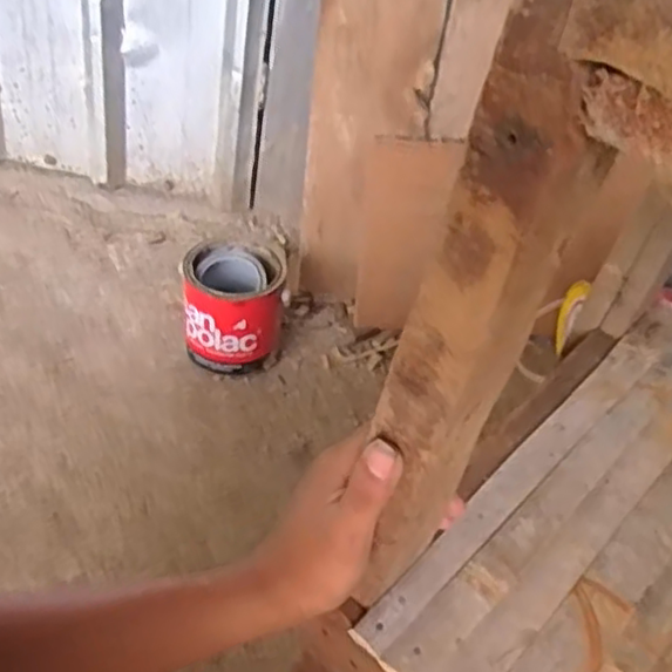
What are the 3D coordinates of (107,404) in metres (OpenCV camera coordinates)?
(-0.337, 0.099, 1.102)

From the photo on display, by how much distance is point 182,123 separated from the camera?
1.403 meters

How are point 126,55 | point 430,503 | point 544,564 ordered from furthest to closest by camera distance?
point 126,55 → point 544,564 → point 430,503

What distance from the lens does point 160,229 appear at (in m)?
1.424

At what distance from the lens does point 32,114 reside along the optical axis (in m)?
1.436

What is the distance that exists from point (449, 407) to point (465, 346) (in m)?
0.032

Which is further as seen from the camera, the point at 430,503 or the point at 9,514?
the point at 9,514

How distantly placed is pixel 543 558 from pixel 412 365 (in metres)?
0.210

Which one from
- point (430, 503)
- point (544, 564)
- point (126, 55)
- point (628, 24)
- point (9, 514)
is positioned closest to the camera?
point (628, 24)

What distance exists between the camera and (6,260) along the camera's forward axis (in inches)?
52.16

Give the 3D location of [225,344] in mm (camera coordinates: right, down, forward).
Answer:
(-167, 13, 1126)

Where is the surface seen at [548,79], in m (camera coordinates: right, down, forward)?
(0.063, -0.078, 0.248)

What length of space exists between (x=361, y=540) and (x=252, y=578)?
66mm

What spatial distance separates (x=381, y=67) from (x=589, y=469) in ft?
2.513

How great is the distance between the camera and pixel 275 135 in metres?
1.422

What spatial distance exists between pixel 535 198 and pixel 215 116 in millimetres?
1201

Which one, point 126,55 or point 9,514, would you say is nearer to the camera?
point 9,514

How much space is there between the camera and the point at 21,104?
1.426m

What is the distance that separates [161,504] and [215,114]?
72.5 cm

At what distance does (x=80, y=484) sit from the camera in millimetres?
971

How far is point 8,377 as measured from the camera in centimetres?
111.0

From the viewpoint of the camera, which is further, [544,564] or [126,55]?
[126,55]

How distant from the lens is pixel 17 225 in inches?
54.40
